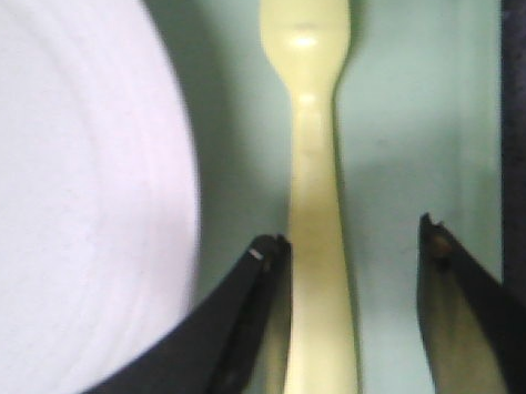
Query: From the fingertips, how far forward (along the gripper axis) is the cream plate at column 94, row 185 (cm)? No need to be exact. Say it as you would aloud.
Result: five centimetres
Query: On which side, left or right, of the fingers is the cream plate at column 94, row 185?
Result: left
